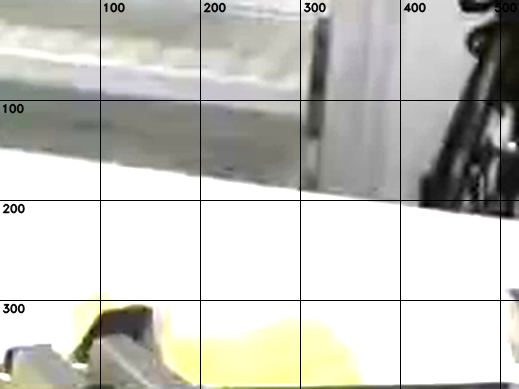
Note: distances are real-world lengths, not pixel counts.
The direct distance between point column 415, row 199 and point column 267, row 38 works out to 48 centimeters.
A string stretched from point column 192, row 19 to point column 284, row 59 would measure 22 centimeters.
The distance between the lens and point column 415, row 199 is 152 centimeters.
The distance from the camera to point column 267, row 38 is 120 centimeters.
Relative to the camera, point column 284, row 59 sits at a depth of 113 centimeters.
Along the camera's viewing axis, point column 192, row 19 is 127 centimeters out.
